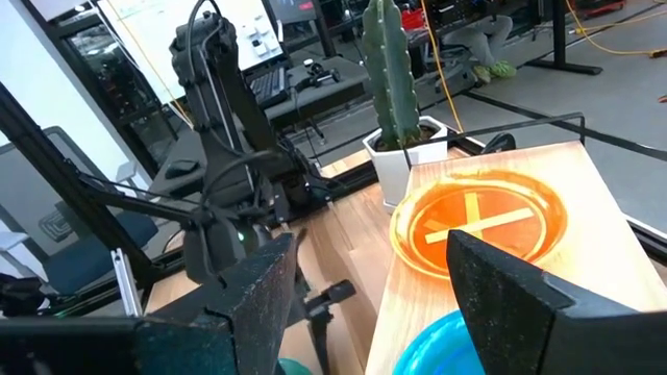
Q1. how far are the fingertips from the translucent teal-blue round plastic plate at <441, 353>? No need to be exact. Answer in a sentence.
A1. The gap from the gripper tips to the translucent teal-blue round plastic plate at <441, 353> is around 16 centimetres.

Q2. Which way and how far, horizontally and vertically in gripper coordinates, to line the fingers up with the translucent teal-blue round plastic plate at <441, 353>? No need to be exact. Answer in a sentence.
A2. Aligning the claw with the translucent teal-blue round plastic plate at <441, 353> in the gripper's own frame takes 6 centimetres to the right and 13 centimetres down.

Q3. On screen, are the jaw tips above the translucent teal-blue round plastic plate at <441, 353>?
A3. Yep.

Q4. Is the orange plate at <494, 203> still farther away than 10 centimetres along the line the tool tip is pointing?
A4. yep

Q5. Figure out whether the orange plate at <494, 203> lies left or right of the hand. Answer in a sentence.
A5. The orange plate at <494, 203> is positioned to the gripper's right.

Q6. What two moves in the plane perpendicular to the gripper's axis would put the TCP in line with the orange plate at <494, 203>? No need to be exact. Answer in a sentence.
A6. To center the orange plate at <494, 203> on the tool axis, the gripper moves 15 centimetres to the right and 8 centimetres down.

